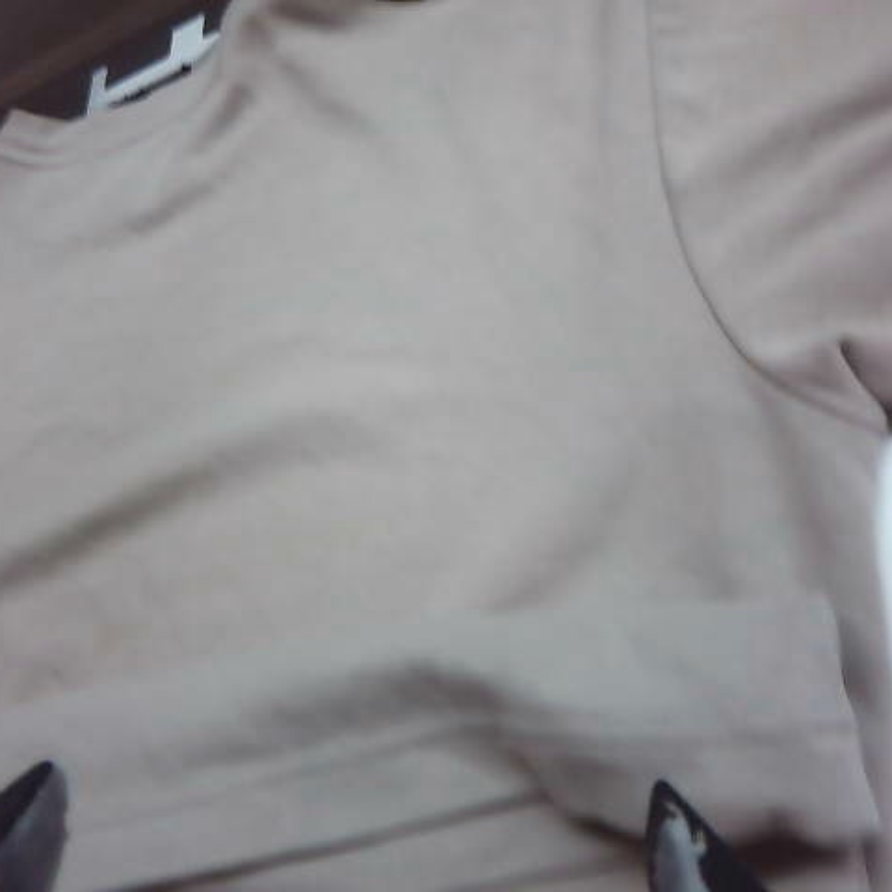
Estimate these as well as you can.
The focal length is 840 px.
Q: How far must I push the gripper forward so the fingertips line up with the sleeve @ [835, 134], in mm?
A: roughly 188 mm
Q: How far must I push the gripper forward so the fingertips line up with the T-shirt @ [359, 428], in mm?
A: roughly 178 mm
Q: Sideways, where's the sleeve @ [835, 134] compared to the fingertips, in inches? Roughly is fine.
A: right by 5 in
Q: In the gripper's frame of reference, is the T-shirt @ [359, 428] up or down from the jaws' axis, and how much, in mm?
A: down by 60 mm
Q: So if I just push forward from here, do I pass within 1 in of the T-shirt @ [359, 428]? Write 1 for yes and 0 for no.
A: 0
